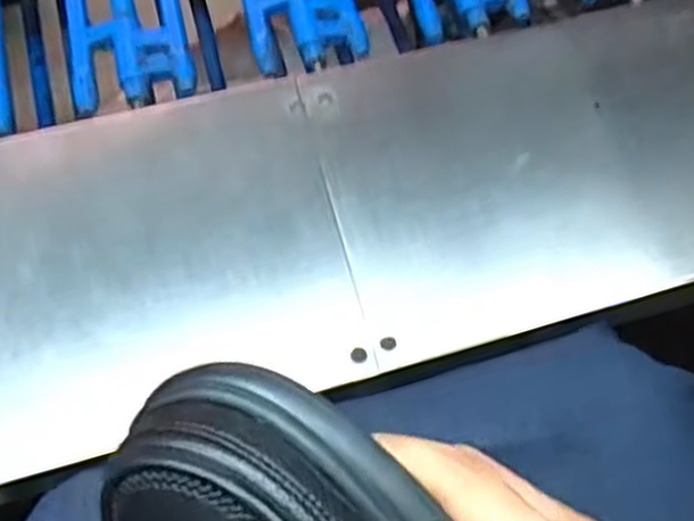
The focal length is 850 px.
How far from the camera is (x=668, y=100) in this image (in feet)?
2.02

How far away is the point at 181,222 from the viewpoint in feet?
1.90

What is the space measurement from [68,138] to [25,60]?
0.37 m

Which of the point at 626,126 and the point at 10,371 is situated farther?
the point at 626,126

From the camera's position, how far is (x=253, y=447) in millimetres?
241

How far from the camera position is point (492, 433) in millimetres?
467

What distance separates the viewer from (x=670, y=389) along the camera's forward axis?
488 millimetres

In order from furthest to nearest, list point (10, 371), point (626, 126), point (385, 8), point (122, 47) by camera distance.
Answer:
point (385, 8), point (122, 47), point (626, 126), point (10, 371)

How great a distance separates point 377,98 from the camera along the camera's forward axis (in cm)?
62.0

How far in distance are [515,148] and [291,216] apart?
16.9 centimetres

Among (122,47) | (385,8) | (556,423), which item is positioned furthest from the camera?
(385,8)

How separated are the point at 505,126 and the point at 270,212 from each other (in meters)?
0.18

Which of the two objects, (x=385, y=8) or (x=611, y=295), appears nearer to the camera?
(x=611, y=295)

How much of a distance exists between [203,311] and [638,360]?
0.27m

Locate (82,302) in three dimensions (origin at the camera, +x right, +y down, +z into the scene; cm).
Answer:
(-16.6, 2.4, 55.8)

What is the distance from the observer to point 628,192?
1.925 ft

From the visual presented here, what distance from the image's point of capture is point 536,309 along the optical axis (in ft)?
1.83

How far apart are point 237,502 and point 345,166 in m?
0.38

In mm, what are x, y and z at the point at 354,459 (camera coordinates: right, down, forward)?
(3, 55, 249)

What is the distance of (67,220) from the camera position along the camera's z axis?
22.85 inches

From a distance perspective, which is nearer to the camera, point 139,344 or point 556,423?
point 556,423

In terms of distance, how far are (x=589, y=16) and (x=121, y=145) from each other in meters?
0.39

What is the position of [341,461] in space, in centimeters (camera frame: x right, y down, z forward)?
(-0.1, 5.6, 24.7)
